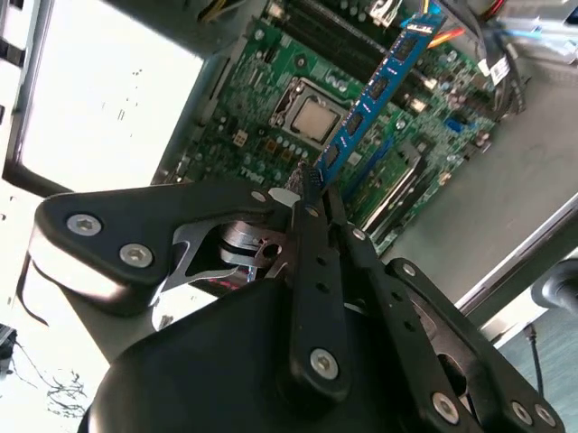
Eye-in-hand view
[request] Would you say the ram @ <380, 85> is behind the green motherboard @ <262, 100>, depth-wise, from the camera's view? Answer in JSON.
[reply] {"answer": false}
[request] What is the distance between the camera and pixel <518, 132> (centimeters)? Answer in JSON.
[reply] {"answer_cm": 32.0}
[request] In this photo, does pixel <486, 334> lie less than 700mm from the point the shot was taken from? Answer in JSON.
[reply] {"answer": true}
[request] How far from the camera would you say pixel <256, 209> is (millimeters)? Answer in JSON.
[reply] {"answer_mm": 114}
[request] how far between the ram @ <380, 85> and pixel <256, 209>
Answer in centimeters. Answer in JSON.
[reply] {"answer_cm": 8.4}
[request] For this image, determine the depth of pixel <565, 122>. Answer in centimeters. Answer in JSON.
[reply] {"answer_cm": 28.2}
